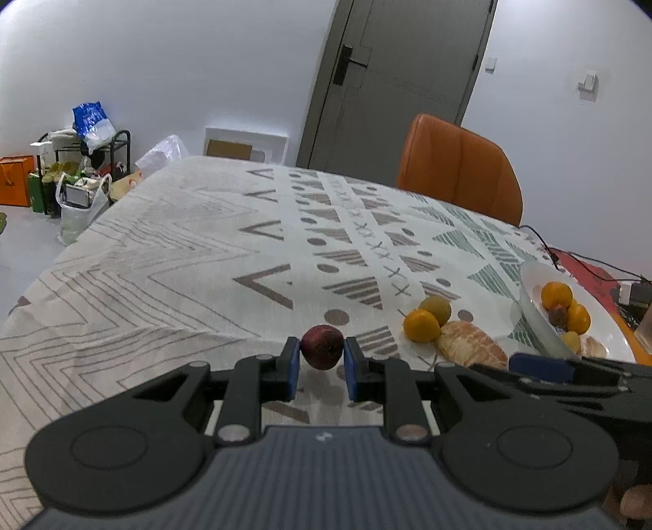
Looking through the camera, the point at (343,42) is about 1.23 metres away.
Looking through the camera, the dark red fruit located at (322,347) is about 0.15 metres away.
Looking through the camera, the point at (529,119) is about 1.02 metres away.
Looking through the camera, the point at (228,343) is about 0.17 metres away.
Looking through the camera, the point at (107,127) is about 1.21 metres away.
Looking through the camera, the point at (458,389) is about 0.08 metres away.
